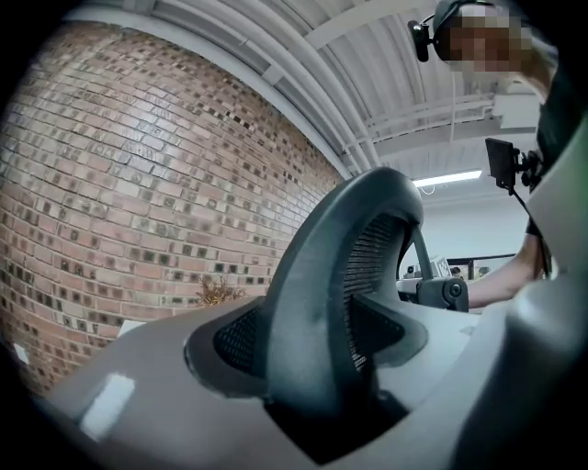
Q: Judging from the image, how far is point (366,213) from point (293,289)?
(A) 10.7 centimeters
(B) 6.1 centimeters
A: (B)
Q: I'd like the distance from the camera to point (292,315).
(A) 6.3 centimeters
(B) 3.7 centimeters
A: (A)
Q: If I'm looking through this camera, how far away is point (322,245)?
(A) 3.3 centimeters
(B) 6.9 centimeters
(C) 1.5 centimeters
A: (B)
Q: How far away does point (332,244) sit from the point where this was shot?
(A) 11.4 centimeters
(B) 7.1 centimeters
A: (B)
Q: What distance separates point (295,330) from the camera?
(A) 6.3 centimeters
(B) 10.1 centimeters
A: (A)
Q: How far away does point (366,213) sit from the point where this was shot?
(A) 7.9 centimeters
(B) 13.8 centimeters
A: (A)
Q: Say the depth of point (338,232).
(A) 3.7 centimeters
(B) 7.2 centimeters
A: (B)
